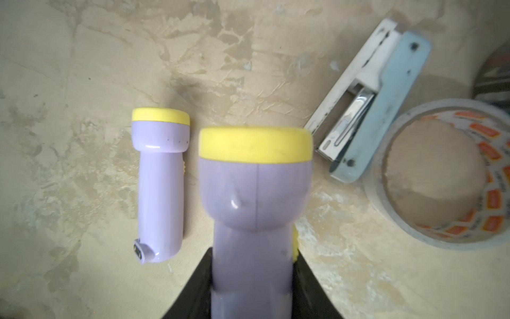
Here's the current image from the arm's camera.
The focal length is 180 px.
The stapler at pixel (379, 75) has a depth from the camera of 12.1 cm.
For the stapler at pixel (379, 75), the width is 4.4 cm.
